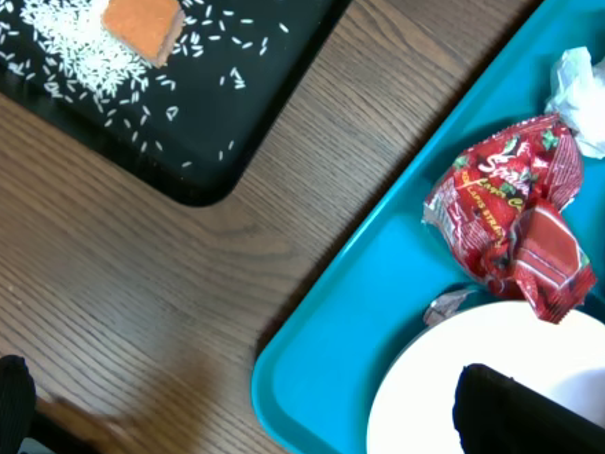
Suppose the red wrapper at pixel (508, 187) and a cup placed at the exact middle of the image trade positions. Which way does the red wrapper at pixel (508, 187) travel, left or right?
(A) left (B) right
(A)
Sweeping sideways from the photo's centre, which direction gets you to the black tray at pixel (202, 146) before you hit the edge, right or left?
(A) left (B) right
(A)
Do you disagree or agree: the gripper isn't to the right of the red wrapper at pixel (508, 187) in the wrist camera image.
(A) disagree (B) agree
(B)
